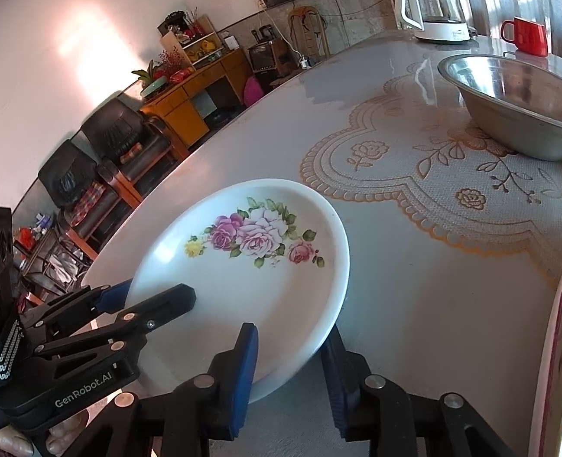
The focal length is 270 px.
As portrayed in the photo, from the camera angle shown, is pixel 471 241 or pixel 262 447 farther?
pixel 471 241

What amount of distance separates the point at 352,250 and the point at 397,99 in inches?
9.01

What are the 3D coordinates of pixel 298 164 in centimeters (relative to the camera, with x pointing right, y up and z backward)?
(1.7, 6.2, -25.2)

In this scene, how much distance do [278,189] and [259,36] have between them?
2.691 metres

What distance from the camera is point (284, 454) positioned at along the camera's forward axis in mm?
97

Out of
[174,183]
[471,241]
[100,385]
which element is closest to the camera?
[100,385]

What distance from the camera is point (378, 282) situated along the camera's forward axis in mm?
144

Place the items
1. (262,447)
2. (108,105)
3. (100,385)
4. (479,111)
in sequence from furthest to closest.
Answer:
(108,105)
(479,111)
(262,447)
(100,385)

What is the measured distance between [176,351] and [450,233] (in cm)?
18.8

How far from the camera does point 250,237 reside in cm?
18.2

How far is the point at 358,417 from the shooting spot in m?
0.060

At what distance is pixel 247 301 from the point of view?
0.158m

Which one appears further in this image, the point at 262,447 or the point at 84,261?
the point at 84,261

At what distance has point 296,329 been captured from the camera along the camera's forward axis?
0.424 ft

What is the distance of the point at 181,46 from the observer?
2212mm

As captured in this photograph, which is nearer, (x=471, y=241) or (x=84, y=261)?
(x=471, y=241)

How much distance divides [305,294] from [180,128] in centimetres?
261.5

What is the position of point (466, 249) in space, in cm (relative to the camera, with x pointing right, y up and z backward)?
(11.2, -0.9, -13.2)

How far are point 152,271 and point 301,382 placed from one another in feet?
0.421

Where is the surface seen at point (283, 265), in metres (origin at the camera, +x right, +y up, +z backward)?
(0.002, -0.023, -0.161)

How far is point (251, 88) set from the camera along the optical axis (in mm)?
2412

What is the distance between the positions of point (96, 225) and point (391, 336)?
8.202 feet

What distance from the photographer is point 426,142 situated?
0.677 ft
